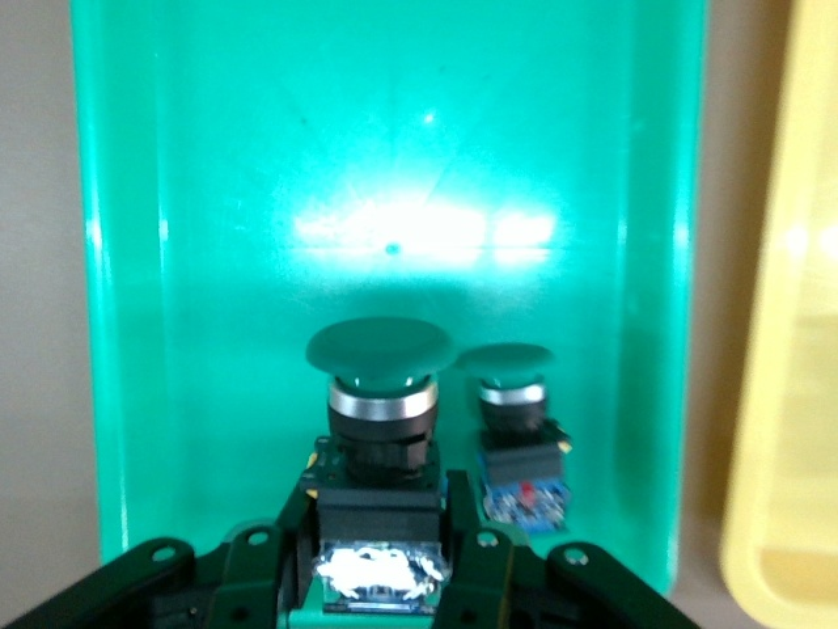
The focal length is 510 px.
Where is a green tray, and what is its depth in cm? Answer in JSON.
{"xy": [473, 167], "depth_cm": 22.8}
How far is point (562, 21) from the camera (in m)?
0.22
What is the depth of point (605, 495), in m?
0.24
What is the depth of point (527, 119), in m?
0.23
